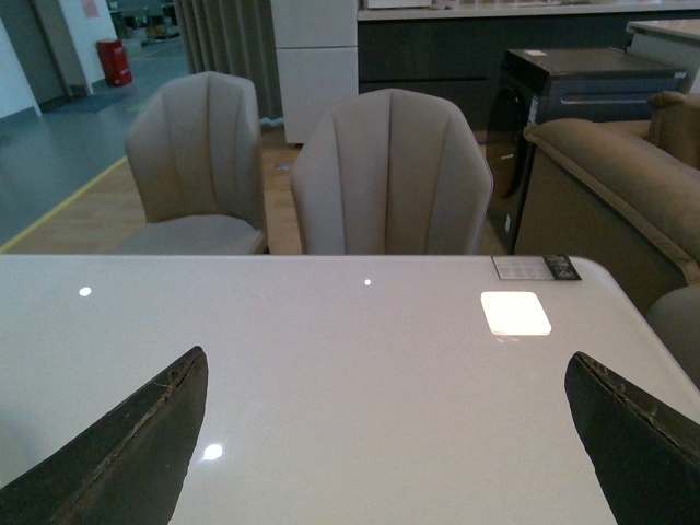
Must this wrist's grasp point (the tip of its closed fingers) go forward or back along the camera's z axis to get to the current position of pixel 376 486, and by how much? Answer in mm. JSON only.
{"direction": "forward", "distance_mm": 343}

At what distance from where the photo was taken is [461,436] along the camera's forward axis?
492 millimetres

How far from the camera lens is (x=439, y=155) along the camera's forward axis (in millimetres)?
1038

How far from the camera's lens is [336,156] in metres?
1.045

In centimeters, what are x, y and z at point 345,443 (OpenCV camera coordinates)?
(-0.6, 19.6, 48.5)

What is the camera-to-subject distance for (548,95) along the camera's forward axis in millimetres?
1739

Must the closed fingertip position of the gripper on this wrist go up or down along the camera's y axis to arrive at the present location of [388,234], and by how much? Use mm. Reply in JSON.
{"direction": "up", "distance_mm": 111}

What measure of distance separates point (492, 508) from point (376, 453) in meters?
0.126

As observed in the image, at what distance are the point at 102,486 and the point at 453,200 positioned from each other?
105.2 cm

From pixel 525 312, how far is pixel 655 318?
0.196 m

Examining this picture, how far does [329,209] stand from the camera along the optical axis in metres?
1.073

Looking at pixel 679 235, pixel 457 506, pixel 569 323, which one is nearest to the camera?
pixel 457 506

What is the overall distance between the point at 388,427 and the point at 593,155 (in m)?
1.265

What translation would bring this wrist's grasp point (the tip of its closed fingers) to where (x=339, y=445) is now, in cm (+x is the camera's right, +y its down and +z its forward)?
(-2.0, 17.5, 38.2)

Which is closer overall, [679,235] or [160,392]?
[160,392]

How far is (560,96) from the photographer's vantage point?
173.7cm

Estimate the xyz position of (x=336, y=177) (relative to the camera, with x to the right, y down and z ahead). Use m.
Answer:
(-0.034, -0.218, 1.056)

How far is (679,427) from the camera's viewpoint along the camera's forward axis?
0.242 ft

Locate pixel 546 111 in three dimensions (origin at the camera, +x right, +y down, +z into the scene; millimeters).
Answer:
(803, -643, 1771)

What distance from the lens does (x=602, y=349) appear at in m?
0.603

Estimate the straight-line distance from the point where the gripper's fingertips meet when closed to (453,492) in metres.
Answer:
0.407

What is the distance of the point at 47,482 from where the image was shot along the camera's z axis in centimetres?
6.1

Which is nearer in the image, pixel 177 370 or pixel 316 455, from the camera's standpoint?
pixel 177 370

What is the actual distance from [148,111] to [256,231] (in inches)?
19.90

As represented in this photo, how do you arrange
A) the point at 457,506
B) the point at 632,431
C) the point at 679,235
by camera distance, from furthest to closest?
the point at 679,235
the point at 457,506
the point at 632,431

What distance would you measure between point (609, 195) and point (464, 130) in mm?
562
